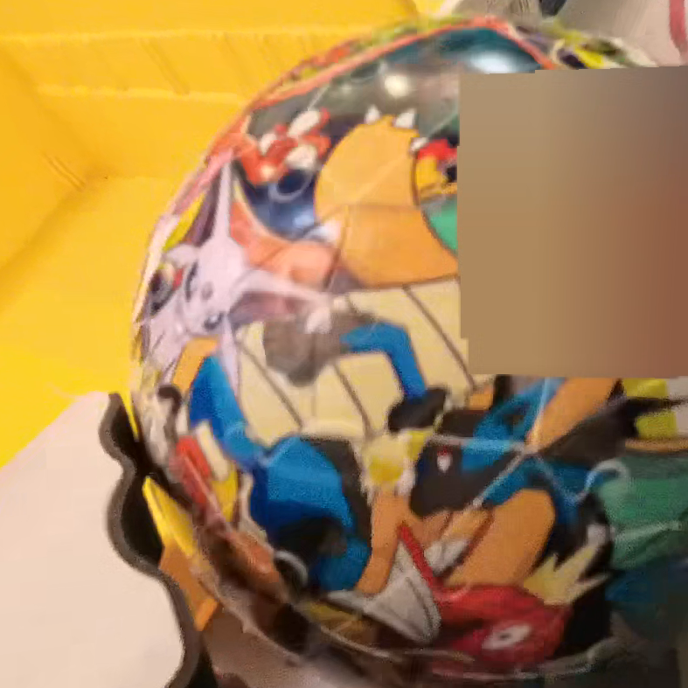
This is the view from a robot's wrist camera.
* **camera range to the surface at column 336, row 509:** 9.0 cm
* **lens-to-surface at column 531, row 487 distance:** 8.3 cm
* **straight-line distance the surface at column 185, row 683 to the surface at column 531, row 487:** 4.4 cm
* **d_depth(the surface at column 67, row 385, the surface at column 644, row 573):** 25.0 cm
